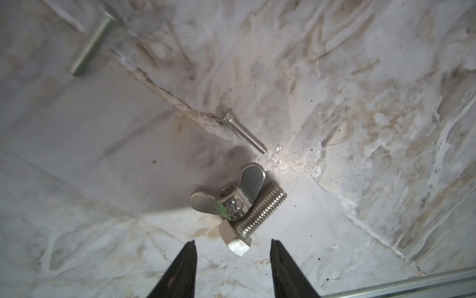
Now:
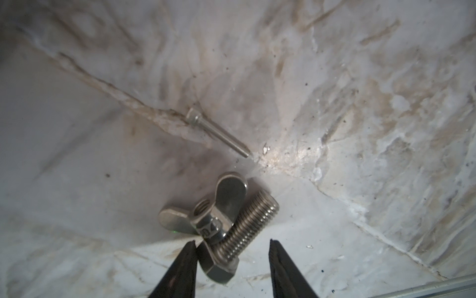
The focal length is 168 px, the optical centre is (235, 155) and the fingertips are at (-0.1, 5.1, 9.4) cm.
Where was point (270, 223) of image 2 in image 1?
[279, 209]
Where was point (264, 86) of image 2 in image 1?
[280, 100]
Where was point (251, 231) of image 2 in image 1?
[264, 213]
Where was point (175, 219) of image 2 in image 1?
[204, 200]
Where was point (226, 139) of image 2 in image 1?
[250, 138]
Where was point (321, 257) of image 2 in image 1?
[318, 245]
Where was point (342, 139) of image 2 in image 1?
[338, 144]
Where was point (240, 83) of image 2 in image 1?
[263, 97]
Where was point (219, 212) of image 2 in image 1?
[242, 194]
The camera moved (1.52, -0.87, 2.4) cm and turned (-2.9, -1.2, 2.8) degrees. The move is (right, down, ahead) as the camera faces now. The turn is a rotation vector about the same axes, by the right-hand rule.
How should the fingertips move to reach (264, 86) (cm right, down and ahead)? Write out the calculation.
Match in image 1: (280, 100)
Lens distortion: small
Without the rotation = (280, 100) rotated by (2.9, 1.2, -2.8) degrees = (282, 88)
Parallax in x = 282 - 264 = 18 px
Pixels from centre = 282 - 235 = 47 px
Depth = (focal length · move right - pixels from centre · move ahead) / parallax = (168 · 1.52 - 47 · 2.4) / 18 = (255.36 - 112.8) / 18 = 142.56 / 18 = 7.9 cm
Right of the camera = (x - centre x) · depth / focal length = (264 - 235) · 7.9 / 168 = 1.4 cm
Down from the camera = (y - centre y) · depth / focal length = (86 - 155) · 7.9 / 168 = -3.2 cm
Offset = (right, down, depth) - fingertips = (1.4, -3.2, 7.9) - (-0.1, 5.1, 9.4) = (1.5, -8.3, -1.5) cm
Between the fingers? no
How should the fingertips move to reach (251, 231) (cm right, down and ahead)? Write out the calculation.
Match in image 1: (264, 213)
Lens distortion: small
Without the rotation = (264, 213) rotated by (2.9, 1.2, -2.8) degrees = (270, 202)
Parallax in y = 202 - 231 = -29 px
Pixels from centre = 202 - 155 = 47 px
Depth = (focal length · move down - pixels from centre · move ahead) / parallax = (168 · (-0.87) - 47 · 2.4) / (-29) = (-146.16 - 112.8) / (-29) = -258.96 / (-29) = 8.9 cm
Right of the camera ≈ 0.9 cm
Down from the camera ≈ 3.8 cm
Offset = (right, down, depth) - fingertips = (0.9, 3.8, 8.9) - (-0.1, 5.1, 9.4) = (1.0, -1.3, -0.5) cm
Between the fingers? maybe
